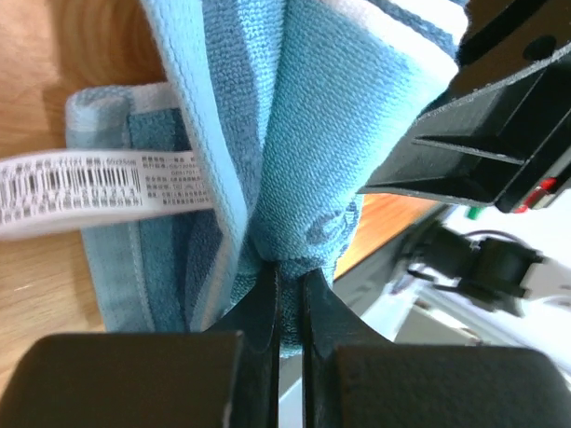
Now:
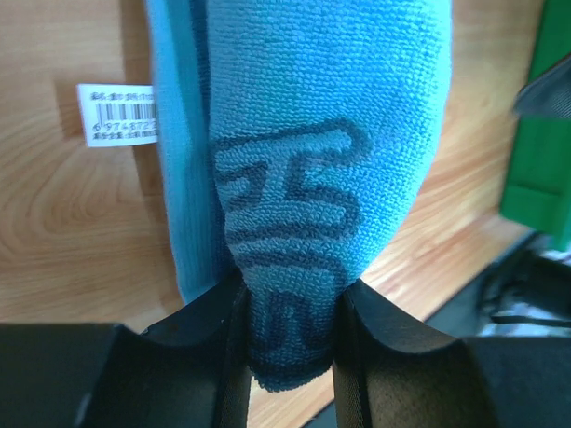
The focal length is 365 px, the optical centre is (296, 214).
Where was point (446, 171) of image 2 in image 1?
hidden
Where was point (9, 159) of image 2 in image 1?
out of view
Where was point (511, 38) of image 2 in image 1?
hidden
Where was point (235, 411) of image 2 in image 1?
on the gripper
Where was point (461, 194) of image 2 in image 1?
hidden
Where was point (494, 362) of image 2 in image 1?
on the gripper
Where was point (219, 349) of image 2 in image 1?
on the gripper
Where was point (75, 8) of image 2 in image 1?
out of view
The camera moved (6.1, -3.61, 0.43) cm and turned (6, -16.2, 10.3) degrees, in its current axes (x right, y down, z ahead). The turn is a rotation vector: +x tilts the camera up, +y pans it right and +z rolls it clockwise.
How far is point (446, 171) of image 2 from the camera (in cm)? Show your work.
Same point in image 1: hidden, so can't triangulate
Depth by eye ≈ 25.2 cm
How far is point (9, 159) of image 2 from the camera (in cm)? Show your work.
Same point in image 1: out of view, so can't triangulate
Depth by eye ≈ 8.8 cm
